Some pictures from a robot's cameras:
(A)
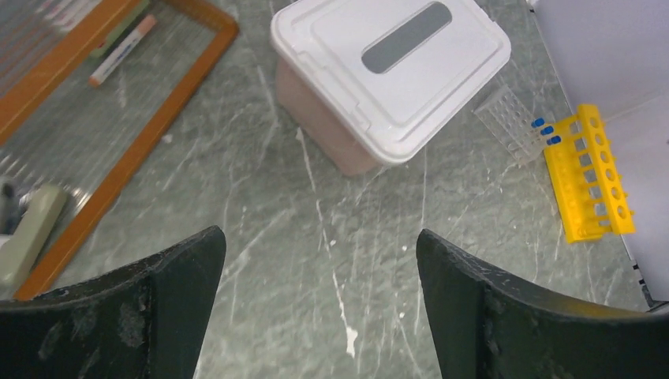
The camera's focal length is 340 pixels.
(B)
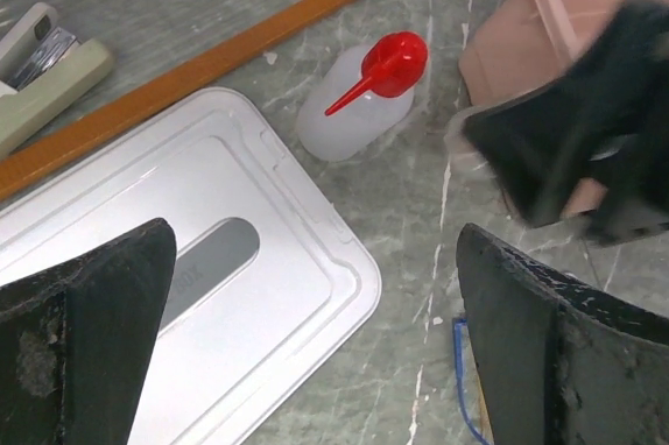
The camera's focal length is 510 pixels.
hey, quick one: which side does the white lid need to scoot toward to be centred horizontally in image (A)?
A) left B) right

A)

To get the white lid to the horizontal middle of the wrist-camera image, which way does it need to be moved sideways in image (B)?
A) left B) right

B)

